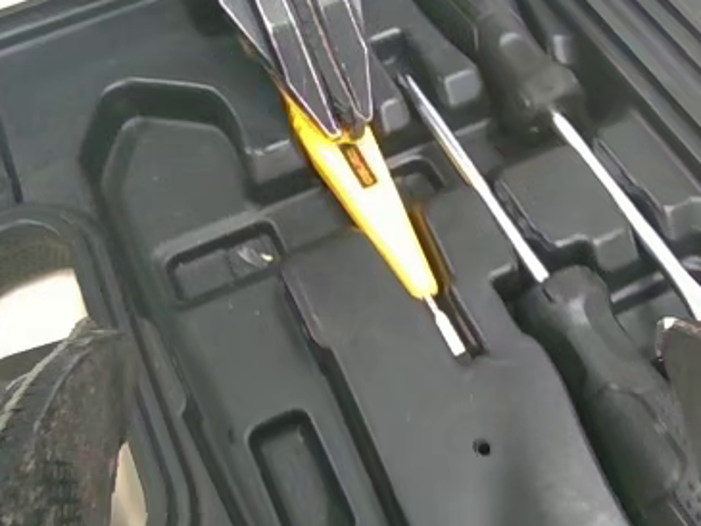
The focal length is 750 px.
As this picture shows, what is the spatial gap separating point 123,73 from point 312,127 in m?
0.058

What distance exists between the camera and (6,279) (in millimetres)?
182

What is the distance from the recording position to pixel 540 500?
147 mm

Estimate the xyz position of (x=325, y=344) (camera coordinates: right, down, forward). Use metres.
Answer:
(-0.006, 0.018, 0.163)

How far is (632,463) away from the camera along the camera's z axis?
5.73 inches

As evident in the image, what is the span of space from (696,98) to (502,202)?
0.054 meters

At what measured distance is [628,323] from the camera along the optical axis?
0.560ft

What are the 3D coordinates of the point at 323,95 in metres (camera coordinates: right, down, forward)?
(-0.007, -0.041, 0.183)

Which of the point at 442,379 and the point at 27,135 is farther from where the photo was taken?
the point at 27,135

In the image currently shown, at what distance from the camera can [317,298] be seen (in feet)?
0.554

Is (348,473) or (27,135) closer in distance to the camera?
(348,473)

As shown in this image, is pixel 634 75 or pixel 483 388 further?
pixel 634 75

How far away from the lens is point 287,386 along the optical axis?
169 millimetres

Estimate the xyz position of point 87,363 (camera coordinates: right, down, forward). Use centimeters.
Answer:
(-2.9, 1.1, 8.4)

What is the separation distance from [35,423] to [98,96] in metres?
0.152

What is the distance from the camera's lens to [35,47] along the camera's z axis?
0.697 ft

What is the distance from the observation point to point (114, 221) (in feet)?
0.624

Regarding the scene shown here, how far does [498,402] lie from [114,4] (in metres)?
0.155

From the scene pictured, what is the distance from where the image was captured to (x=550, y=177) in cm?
18.1

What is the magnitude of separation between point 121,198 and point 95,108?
2.6 centimetres

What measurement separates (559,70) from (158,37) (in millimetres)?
111
